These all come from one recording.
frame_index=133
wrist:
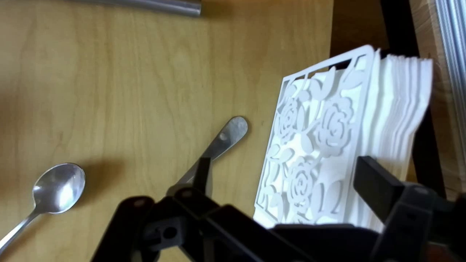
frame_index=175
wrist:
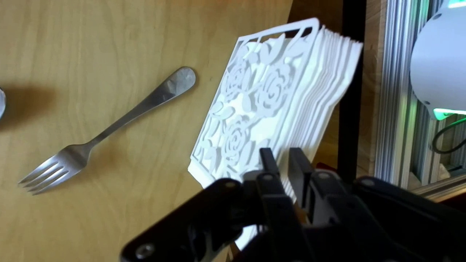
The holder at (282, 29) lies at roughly 8.4 in from the camera.
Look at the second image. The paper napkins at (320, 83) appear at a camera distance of 6.8 in.
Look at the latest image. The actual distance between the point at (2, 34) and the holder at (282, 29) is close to 9.7 in.
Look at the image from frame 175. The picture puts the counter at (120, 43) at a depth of 10.7 in.
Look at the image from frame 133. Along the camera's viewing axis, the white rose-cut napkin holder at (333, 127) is 7.4 in out.
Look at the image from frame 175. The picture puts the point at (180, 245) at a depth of 3.4 in.
